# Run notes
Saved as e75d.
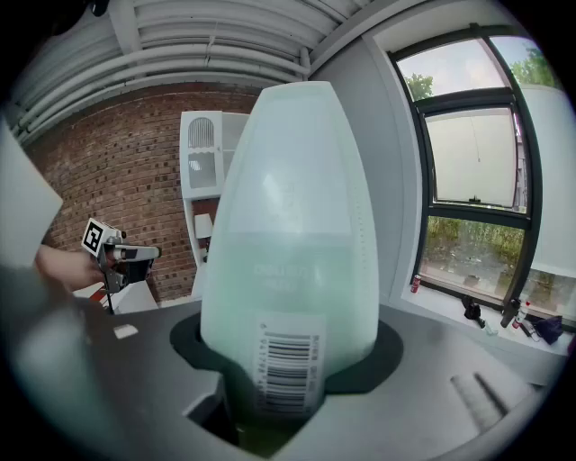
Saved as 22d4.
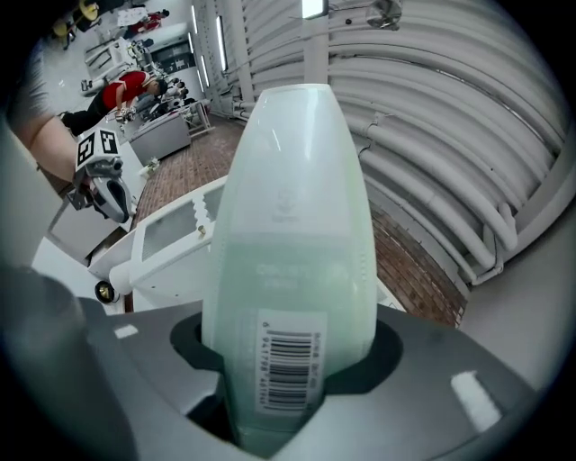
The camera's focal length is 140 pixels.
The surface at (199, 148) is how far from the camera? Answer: around 1654 millimeters
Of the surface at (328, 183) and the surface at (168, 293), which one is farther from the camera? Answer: the surface at (168, 293)
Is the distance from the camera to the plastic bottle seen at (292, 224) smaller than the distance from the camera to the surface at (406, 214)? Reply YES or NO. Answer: YES
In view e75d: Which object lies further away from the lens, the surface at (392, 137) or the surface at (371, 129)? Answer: the surface at (371, 129)
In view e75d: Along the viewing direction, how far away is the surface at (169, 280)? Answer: around 1072 millimeters
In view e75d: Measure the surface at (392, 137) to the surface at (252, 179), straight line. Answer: around 1193 millimeters
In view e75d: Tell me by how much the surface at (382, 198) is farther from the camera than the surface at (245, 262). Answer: around 862 millimeters
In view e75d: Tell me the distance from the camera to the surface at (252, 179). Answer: around 74 millimeters
